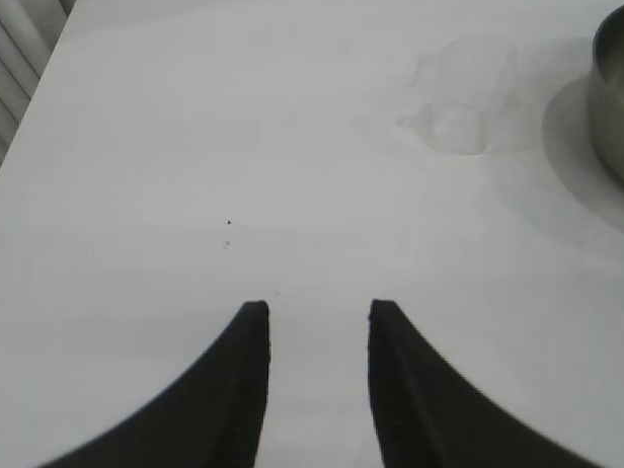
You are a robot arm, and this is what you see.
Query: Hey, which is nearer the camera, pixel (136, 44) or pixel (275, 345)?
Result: pixel (275, 345)
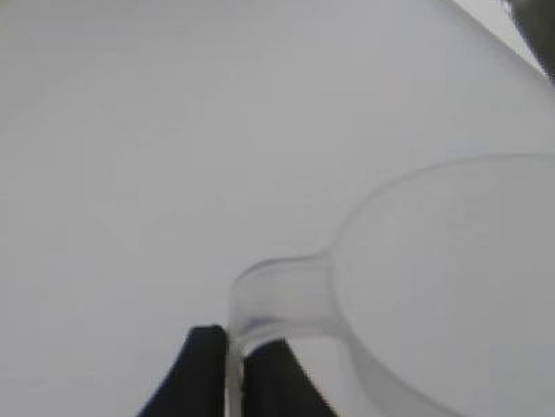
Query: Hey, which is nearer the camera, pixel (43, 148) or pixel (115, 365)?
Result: pixel (115, 365)
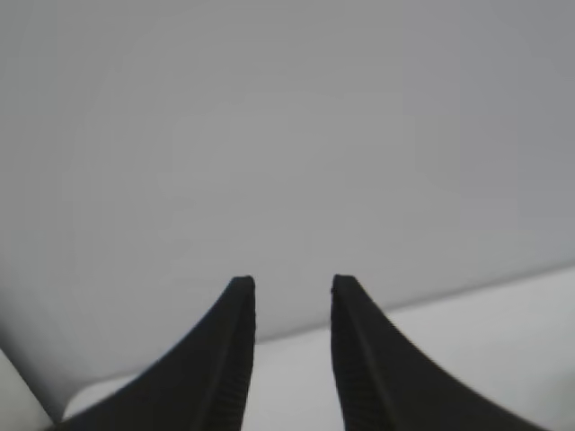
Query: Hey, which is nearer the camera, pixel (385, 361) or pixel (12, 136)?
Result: pixel (385, 361)
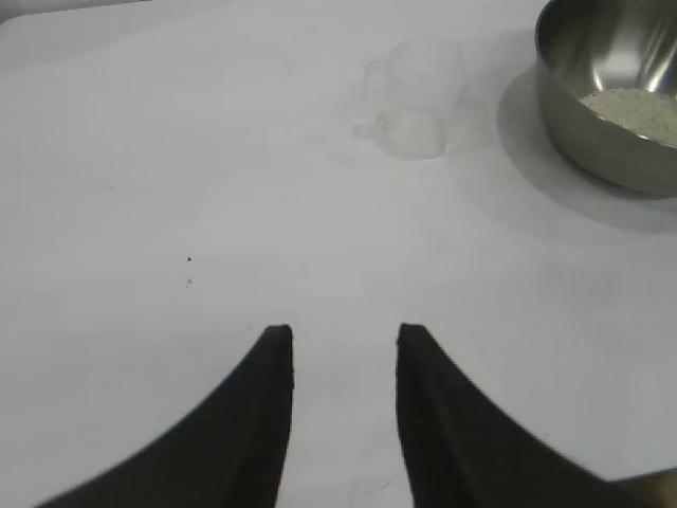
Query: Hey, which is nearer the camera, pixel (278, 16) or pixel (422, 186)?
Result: pixel (422, 186)
